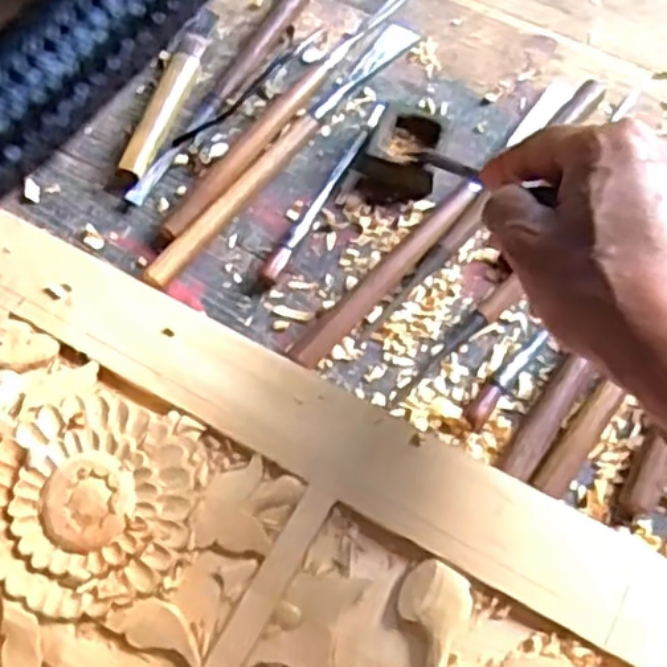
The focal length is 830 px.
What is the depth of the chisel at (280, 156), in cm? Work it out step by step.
Edges: (151, 285), (408, 28)
Physical span ≈ 23.7 cm
Apparent span = √((408 − 151)² + (285 − 28)²) = 363 px
Depth = focal length × physical span ÷ apparent span = 830 × 23.7 ÷ 363 = 54.2 cm
